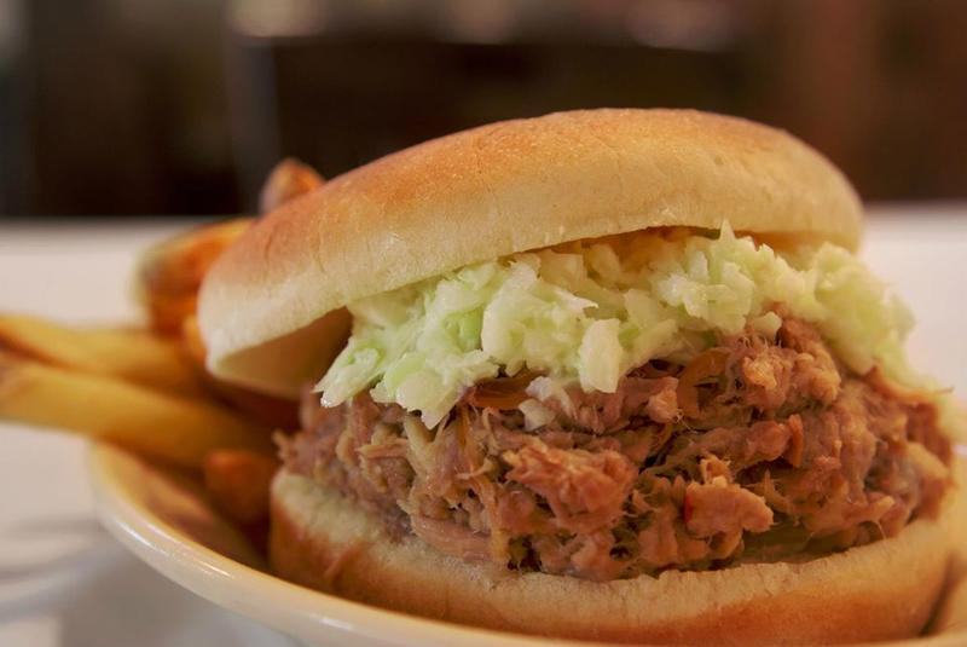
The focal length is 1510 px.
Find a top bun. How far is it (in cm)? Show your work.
Pixel: (498, 217)
Opposite edges: (203, 294), (803, 144)
Apparent span = √((803 − 203)² + (294 − 144)²) = 618 px
True span ≈ 10.0 cm
Depth = focal length × true span ÷ apparent span = 1510 × 10.0 ÷ 618 = 24.4 cm
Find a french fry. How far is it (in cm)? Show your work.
Pixel: (181, 271)
Opposite edges: (148, 313), (239, 218)
Apparent span = √((239 − 148)² + (313 − 218)²) = 132 px
True span ≈ 3.1 cm
Depth = focal length × true span ÷ apparent span = 1510 × 3.1 ÷ 132 = 35.5 cm
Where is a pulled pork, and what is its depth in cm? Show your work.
Pixel: (646, 463)
Opposite edges: (293, 468), (945, 449)
Apparent span = √((945 − 293)² + (468 − 449)²) = 652 px
True span ≈ 10.5 cm
Depth = focal length × true span ÷ apparent span = 1510 × 10.5 ÷ 652 = 24.3 cm
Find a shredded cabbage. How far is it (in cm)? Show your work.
Pixel: (607, 317)
Opposite edges: (346, 346), (882, 288)
Apparent span = √((882 − 346)² + (346 − 288)²) = 539 px
True span ≈ 8.8 cm
Depth = focal length × true span ÷ apparent span = 1510 × 8.8 ÷ 539 = 24.7 cm
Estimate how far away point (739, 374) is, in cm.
24.3
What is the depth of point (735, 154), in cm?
24.9
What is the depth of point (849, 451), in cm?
25.0
